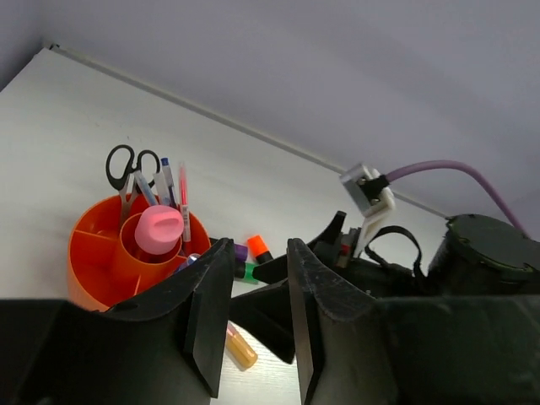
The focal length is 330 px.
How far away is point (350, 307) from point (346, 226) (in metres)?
0.64

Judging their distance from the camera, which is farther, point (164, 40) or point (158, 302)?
point (164, 40)

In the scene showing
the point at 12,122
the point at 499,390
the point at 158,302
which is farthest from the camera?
the point at 12,122

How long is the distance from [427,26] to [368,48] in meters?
0.10

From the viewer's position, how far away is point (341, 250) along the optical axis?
0.25m

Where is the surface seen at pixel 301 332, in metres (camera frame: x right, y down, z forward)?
(0.008, 0.036, 0.094)

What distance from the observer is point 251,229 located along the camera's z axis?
1.854 ft

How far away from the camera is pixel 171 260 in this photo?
13.33 inches

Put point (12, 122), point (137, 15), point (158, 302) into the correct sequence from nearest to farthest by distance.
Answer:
point (158, 302) < point (12, 122) < point (137, 15)

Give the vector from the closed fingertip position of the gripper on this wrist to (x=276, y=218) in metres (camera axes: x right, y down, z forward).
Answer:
(0.013, 0.004, 0.460)

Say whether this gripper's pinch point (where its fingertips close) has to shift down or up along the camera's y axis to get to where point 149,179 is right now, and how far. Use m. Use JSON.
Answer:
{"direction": "up", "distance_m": 0.060}

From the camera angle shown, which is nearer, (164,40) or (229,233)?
(229,233)

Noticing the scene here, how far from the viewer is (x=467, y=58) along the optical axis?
62.7 centimetres

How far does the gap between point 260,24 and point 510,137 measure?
63.2 cm

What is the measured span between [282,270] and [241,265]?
0.479 feet

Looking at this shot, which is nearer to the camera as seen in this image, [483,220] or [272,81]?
[483,220]

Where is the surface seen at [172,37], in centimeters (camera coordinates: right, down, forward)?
(-18.5, -31.5, 60.8)

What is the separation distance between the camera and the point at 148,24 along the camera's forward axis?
1.937 feet

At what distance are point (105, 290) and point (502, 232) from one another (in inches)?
14.80

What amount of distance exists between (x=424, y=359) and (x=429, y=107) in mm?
793

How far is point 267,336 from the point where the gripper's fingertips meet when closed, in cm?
15.5

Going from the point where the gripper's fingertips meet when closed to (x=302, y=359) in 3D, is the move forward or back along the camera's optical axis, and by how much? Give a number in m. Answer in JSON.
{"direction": "back", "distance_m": 0.057}

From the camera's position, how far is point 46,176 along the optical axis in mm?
442

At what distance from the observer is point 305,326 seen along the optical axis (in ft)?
0.26

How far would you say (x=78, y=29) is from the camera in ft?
1.96

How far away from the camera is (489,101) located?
2.292 ft

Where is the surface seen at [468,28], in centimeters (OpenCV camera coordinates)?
(35.0, -31.9, 58.2)
